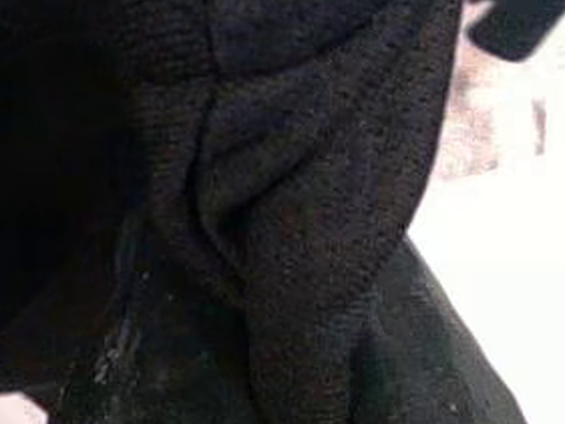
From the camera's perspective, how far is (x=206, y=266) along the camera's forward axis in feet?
0.202

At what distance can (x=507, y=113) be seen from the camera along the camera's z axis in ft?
2.845

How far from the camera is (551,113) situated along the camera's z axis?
87.8cm

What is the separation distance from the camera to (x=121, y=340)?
0.059m

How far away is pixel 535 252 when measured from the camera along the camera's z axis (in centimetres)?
83.1

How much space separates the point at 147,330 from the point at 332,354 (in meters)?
0.014

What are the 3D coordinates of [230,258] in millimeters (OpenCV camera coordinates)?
(-4, 3, 60)

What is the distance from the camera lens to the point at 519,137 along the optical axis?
2.828 feet

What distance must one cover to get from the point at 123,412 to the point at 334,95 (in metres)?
0.026

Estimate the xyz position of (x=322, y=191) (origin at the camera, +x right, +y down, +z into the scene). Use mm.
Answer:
(3, -1, 57)

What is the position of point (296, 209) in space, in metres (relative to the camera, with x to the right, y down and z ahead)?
(0.001, 0.000, 0.058)

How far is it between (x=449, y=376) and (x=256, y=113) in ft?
0.079

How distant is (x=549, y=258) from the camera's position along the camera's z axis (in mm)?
832

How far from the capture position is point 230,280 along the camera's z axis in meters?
0.061

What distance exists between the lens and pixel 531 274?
2.701 feet
